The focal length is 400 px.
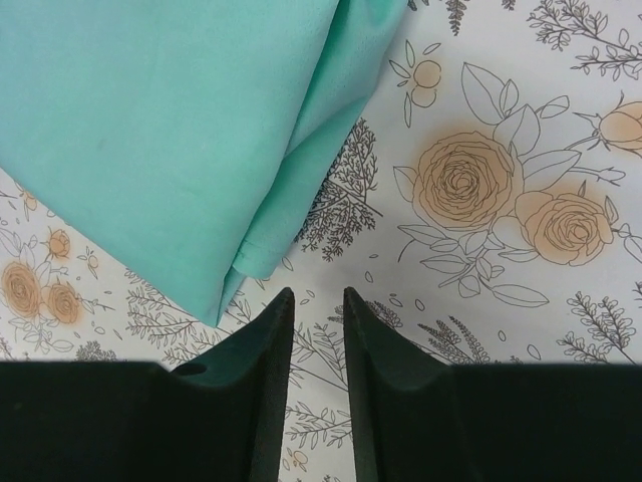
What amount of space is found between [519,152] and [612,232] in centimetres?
4.3

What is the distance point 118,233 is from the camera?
0.195m

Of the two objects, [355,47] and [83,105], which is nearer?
[355,47]

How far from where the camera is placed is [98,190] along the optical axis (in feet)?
0.637

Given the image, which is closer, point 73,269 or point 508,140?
point 508,140

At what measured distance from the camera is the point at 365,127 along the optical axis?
0.165 meters

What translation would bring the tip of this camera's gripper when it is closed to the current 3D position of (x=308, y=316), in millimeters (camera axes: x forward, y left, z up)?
(41, 5, -15)

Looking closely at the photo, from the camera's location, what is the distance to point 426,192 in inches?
6.32

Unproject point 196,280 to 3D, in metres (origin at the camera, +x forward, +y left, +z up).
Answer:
(0.185, 0.059, -0.016)

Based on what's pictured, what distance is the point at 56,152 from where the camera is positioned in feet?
0.656

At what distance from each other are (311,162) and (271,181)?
0.76 inches

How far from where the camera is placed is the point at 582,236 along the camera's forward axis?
0.143 m

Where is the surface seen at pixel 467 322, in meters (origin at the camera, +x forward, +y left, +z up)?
(0.164, -0.061, -0.032)

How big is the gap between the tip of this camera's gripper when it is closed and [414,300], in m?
0.047

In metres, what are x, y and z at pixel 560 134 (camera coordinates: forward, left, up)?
(0.140, -0.086, 0.040)

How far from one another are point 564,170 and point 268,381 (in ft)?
0.421

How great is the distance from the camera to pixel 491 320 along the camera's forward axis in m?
0.160

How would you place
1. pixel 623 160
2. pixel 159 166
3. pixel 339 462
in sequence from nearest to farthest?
pixel 623 160
pixel 159 166
pixel 339 462

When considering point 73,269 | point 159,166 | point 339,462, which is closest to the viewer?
point 159,166

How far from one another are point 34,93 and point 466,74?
0.209 metres

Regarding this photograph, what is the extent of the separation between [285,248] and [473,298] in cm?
8.2

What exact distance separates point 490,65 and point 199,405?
5.96 inches

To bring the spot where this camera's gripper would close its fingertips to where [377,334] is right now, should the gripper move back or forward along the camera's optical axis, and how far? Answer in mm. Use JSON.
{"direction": "back", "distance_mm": 52}

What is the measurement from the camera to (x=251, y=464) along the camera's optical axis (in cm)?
7.0

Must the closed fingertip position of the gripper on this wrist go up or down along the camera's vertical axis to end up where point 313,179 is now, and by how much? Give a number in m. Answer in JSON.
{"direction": "up", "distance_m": 0.047}

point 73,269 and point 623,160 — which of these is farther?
point 73,269

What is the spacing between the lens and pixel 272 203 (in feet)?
0.542
